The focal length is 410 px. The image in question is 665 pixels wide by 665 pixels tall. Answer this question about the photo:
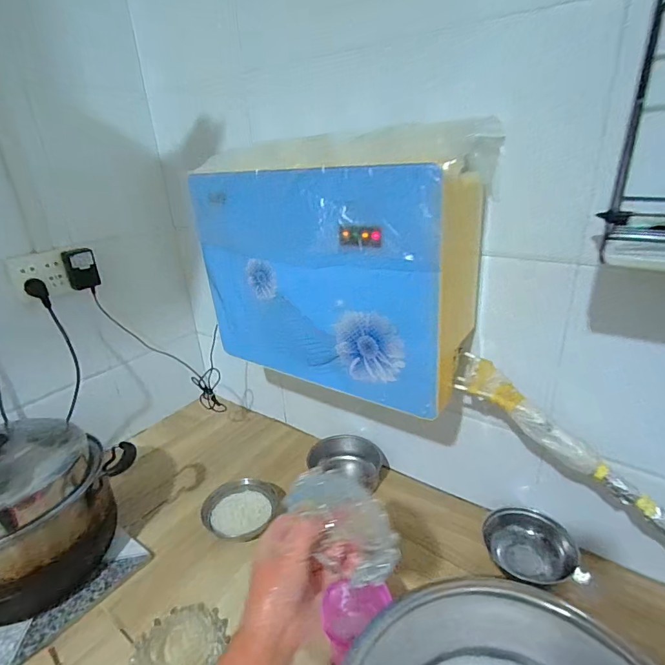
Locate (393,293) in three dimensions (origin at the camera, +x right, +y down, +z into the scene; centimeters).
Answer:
(8.1, -5.2, 55.2)

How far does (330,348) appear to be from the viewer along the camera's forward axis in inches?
25.85

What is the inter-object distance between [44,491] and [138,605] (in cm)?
23.2

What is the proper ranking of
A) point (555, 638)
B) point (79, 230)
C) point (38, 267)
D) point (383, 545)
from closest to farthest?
1. point (383, 545)
2. point (555, 638)
3. point (38, 267)
4. point (79, 230)

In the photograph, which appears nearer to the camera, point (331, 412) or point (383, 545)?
point (383, 545)

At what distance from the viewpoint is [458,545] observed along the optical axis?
2.322 feet

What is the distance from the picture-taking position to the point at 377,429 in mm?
920

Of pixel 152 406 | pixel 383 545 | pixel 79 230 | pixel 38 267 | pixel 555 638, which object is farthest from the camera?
pixel 152 406

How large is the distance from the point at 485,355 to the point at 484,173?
0.282 m

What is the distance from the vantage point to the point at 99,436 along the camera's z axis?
1.000 meters

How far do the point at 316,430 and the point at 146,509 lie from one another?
39.8 centimetres

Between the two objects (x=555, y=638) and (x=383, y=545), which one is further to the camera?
(x=555, y=638)

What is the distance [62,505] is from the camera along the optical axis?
2.086 ft

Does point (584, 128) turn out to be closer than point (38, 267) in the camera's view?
Yes

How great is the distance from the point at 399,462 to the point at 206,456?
455 mm

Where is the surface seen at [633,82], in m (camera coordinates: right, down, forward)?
(0.334, -0.276, 0.459)

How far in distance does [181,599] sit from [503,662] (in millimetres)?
477

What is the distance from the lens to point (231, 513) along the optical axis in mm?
776

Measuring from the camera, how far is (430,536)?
742 mm

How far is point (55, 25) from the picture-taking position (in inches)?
30.35

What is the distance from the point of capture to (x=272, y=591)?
0.332 m

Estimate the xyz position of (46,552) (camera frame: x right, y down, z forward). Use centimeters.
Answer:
(-42.0, 32.3, 60.9)

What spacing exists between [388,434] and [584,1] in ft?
2.497
